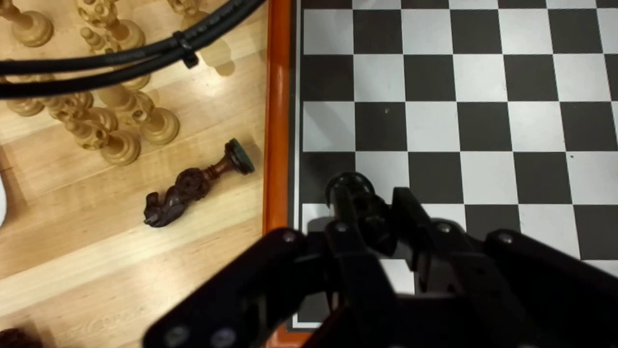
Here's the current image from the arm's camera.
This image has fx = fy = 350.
| the board at 279,121 depth (from camera) (mm) | 276 |
| distance from camera to the spot at 117,241 (mm) | 279 |
| depth at the spot at 487,155 (mm) | 267 |
| nearer the camera, the spot at 253,76 or the spot at 334,232 | spot at 334,232 |
| the spot at 227,309/the spot at 224,186 closer to camera | spot at 227,309 |
